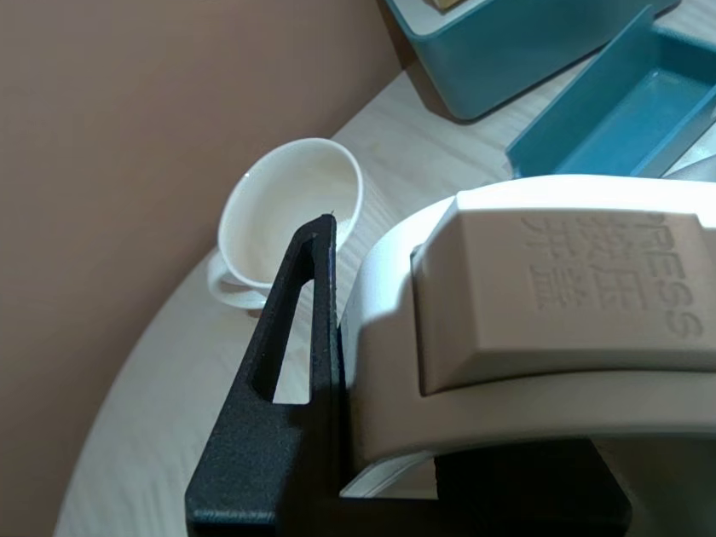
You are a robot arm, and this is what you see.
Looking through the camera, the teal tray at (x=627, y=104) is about 0.346 m away.
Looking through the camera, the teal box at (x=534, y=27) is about 0.338 m away.
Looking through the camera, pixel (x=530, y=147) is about 0.325 m away.
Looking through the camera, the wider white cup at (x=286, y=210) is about 0.357 m away.
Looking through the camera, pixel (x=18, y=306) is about 0.401 m away.
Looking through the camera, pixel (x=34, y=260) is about 0.388 m away.
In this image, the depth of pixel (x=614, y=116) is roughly 0.347 m.
